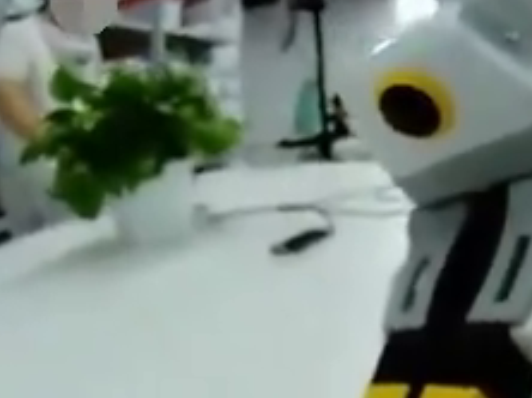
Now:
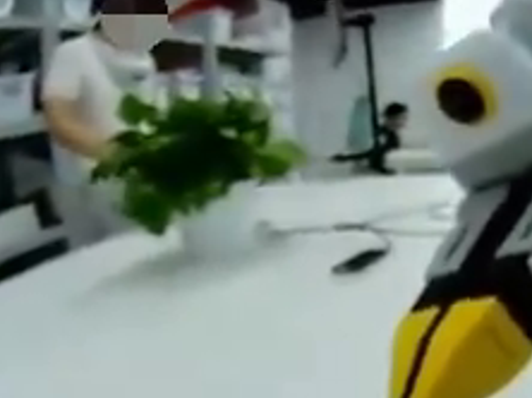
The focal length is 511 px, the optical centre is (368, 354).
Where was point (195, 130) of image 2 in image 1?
[129, 106]
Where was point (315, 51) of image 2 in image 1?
[264, 37]
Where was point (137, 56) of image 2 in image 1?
[83, 39]
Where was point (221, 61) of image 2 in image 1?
[169, 48]
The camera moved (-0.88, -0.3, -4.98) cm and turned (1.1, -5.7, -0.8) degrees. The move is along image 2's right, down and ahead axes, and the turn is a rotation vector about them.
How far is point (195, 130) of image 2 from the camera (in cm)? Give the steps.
Same point in image 1: (129, 106)
Lens distortion: too large to triangulate
Estimated depth ≈ 70.4 cm
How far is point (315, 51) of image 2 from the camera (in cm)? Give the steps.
Same point in image 1: (264, 37)
Lens distortion: too large to triangulate
Estimated depth ≈ 400.5 cm
